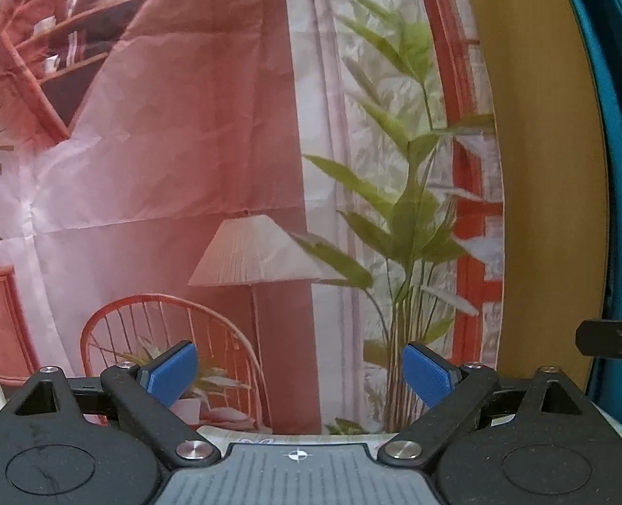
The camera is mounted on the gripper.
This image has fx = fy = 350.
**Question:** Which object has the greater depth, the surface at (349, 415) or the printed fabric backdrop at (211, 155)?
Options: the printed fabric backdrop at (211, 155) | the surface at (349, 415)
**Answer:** the surface at (349, 415)

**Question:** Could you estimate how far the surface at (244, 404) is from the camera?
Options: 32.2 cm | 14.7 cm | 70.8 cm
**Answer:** 70.8 cm

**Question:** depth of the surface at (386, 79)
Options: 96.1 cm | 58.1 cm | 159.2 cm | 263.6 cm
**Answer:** 58.1 cm

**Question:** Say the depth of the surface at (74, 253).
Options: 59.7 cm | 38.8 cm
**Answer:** 59.7 cm

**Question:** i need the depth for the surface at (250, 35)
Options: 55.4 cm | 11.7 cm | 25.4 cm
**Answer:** 55.4 cm

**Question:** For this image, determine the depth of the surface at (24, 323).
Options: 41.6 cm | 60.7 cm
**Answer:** 60.7 cm

